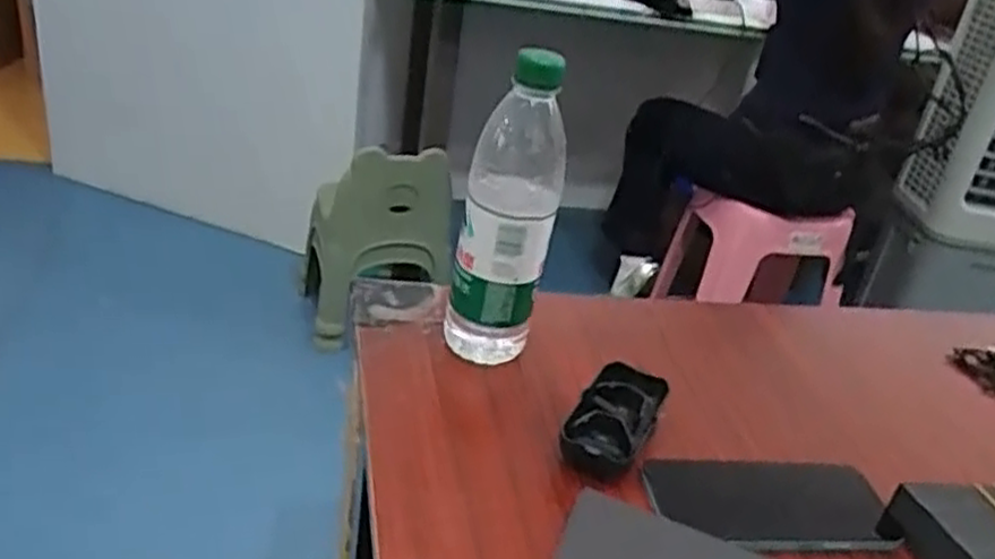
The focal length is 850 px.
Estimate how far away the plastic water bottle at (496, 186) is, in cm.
59.3
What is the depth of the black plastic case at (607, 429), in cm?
57.9
